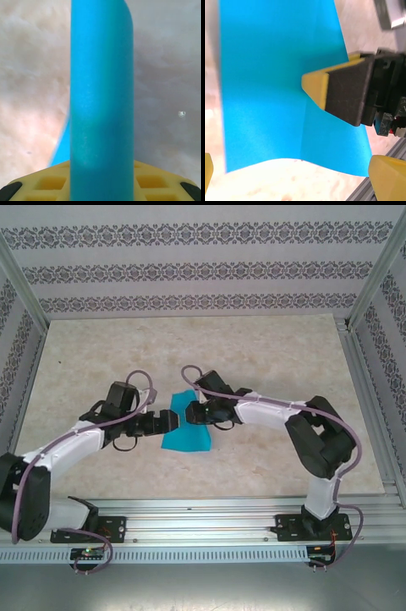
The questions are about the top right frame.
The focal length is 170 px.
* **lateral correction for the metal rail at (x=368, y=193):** Right: 6.9 inches
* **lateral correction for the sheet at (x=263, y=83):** Left: 1.2 inches
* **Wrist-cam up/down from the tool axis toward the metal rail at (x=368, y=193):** Down
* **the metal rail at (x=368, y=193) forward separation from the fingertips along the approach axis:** 6.7 inches
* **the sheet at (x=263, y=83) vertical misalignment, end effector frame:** Up: 0.3 inches
